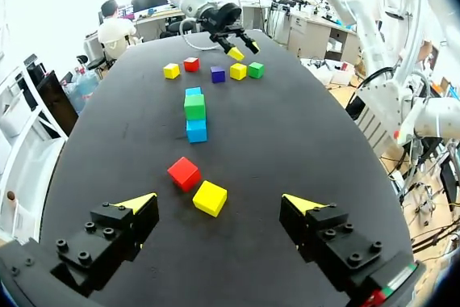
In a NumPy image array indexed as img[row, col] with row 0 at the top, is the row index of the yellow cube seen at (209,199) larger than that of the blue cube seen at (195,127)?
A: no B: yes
B: yes
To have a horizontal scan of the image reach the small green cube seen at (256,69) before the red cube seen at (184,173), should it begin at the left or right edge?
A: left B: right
B: right
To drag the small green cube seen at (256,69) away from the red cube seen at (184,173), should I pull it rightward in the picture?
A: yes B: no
A: yes
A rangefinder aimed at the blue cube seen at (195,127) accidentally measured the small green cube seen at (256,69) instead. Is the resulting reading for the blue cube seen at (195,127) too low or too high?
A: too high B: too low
A: too high
